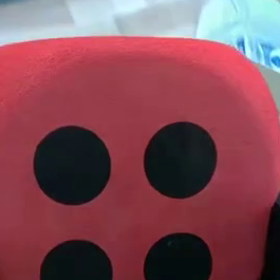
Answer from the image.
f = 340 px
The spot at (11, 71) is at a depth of 70 millimetres.
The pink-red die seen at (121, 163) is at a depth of 76 millimetres.
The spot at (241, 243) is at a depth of 86 millimetres.
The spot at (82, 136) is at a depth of 74 millimetres.
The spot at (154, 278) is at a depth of 81 millimetres.
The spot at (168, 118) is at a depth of 78 millimetres.
